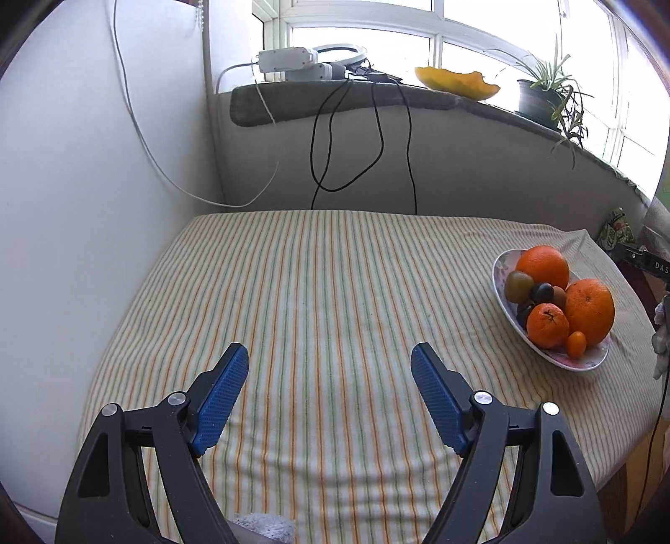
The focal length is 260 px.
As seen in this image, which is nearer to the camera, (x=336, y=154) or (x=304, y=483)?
(x=304, y=483)

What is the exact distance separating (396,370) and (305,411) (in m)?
0.075

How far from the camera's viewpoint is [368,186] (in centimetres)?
47.1

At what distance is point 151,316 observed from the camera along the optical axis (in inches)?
8.71

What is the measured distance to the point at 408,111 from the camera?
368mm

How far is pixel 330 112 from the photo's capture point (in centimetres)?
37.9

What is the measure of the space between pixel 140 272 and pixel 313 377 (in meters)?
0.244

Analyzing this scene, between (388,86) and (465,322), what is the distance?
1.311 feet

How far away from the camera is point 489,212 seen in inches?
19.76

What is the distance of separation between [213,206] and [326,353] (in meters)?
0.385

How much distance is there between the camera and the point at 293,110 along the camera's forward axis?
37.9cm

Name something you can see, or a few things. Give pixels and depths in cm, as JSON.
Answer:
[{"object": "plate", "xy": [501, 268], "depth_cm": 23.5}]

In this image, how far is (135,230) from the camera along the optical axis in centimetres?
24.0

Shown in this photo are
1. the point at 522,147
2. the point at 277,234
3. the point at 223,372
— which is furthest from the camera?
the point at 522,147

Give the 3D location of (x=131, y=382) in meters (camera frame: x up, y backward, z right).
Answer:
(-0.092, -0.164, -0.176)

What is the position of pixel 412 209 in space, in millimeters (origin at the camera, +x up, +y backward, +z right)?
(146, -510, 174)

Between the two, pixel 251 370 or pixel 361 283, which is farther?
pixel 361 283

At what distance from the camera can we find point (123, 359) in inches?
7.05
